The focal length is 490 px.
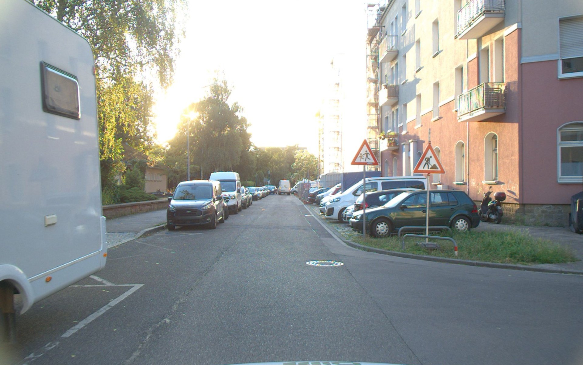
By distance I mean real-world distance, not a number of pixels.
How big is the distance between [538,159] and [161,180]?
49369 millimetres

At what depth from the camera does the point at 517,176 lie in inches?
716

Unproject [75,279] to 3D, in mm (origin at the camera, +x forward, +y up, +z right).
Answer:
(5347, -1042, -2412)

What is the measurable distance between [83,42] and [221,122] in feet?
178

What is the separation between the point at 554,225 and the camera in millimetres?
17259

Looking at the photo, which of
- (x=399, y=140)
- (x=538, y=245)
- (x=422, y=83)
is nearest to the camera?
(x=538, y=245)

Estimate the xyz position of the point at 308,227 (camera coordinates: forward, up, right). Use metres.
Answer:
(20.27, -1.87, 0.50)

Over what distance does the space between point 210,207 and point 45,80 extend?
1331cm

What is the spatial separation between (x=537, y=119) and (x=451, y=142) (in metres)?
8.07

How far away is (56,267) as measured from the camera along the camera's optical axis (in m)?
4.92

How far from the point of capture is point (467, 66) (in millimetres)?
23440

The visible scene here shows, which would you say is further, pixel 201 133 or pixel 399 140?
pixel 201 133

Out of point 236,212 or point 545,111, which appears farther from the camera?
point 236,212

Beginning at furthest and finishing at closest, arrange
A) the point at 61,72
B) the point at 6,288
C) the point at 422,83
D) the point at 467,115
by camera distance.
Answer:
the point at 422,83 → the point at 467,115 → the point at 61,72 → the point at 6,288

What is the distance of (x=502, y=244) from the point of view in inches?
455

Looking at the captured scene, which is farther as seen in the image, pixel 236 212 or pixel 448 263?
pixel 236 212

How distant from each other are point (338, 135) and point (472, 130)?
141 ft

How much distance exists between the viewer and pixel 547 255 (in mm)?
10268

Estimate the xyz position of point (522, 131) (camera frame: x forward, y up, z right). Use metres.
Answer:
(17.88, 1.68, 8.25)

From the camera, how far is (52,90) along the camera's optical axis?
16.9 ft

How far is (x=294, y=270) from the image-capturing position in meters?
9.10

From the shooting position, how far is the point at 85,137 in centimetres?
580

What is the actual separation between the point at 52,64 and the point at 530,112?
660 inches
